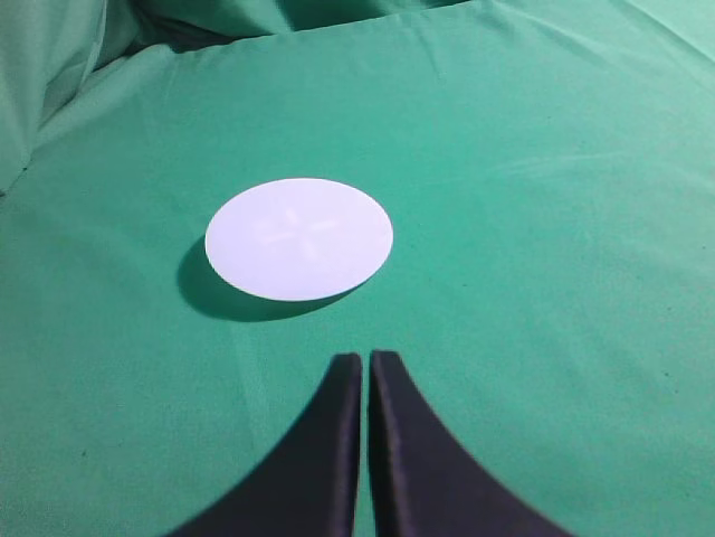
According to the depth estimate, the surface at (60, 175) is 0.45 meters from the camera.
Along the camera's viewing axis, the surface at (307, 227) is 0.35 meters out.
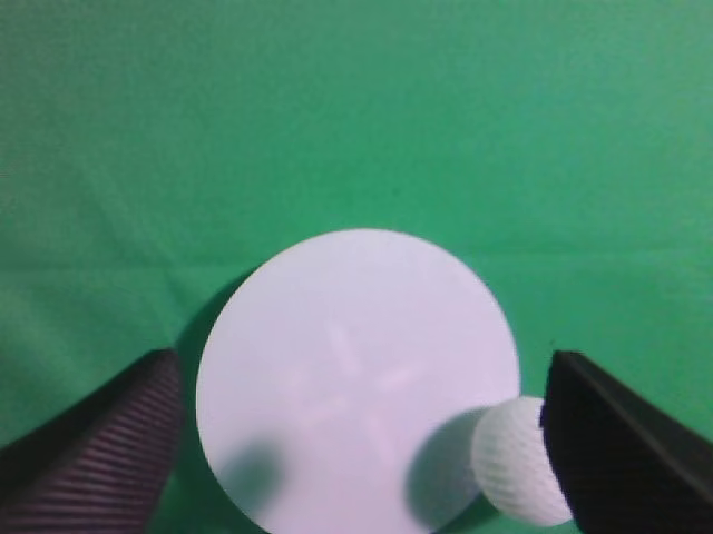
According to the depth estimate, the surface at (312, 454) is 0.20 meters from the camera.
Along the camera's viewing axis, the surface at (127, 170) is 0.21 meters out.
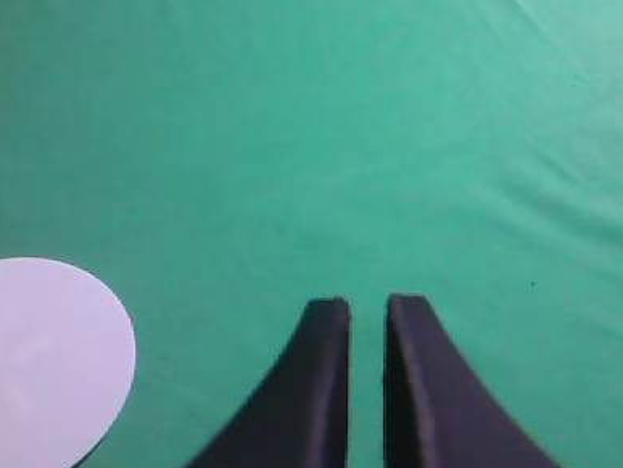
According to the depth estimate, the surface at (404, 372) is 0.10 meters from the camera.
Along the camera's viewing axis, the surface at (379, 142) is 0.45 meters out.
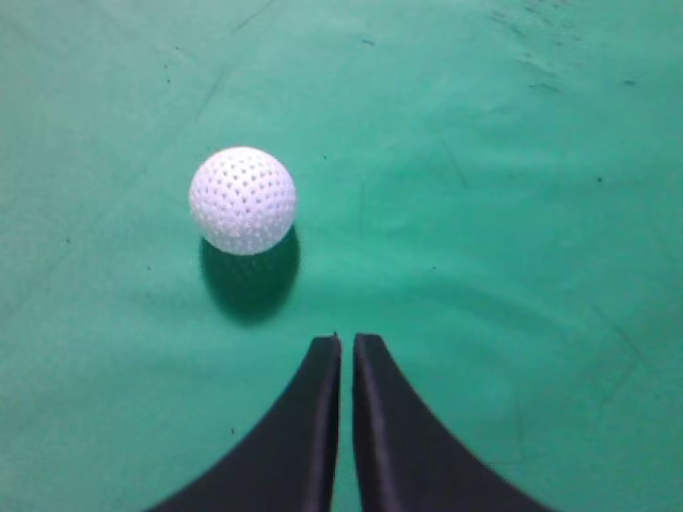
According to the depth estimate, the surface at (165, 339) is 0.21 meters from the camera.
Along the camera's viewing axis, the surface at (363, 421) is 0.10 meters out.
